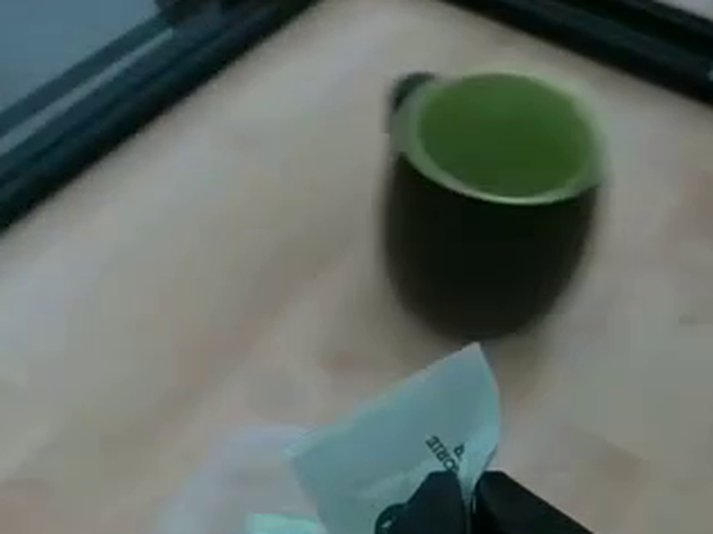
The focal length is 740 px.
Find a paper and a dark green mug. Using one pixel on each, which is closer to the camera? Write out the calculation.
Paper: pixel (422, 431), depth ≈ 11.7 cm
Dark green mug: pixel (492, 197), depth ≈ 28.9 cm
Compare the depths: 11.7 < 28.9
Closer to the camera: paper
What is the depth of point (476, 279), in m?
0.320
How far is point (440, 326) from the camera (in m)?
0.368
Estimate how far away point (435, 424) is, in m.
0.117
